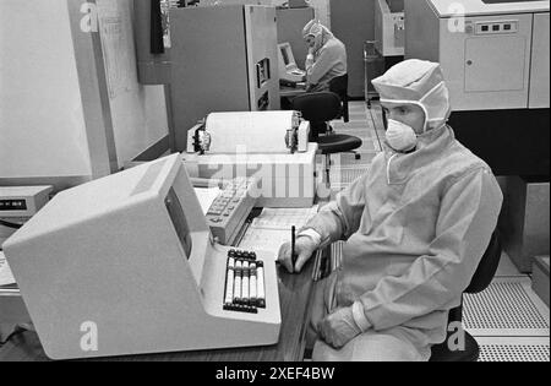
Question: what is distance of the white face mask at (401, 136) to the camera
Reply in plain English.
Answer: The depth at the white face mask at (401, 136) is 9.2 feet.

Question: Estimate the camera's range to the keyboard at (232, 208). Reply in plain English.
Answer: The keyboard at (232, 208) sits 10.2 feet from the camera.

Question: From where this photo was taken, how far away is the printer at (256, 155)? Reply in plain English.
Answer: The range from the camera to the printer at (256, 155) is 11.8 feet.

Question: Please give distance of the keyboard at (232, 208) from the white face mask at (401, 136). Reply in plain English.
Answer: The direct distance between the keyboard at (232, 208) and the white face mask at (401, 136) works out to 2.3 feet.

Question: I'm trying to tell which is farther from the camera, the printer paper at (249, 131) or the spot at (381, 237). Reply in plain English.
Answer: Of the printer paper at (249, 131) and the spot at (381, 237), the more remote from the camera is the printer paper at (249, 131).

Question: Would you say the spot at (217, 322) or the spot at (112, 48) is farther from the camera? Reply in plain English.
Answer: Measured from the camera, the farther of the spot at (217, 322) and the spot at (112, 48) is the spot at (112, 48).

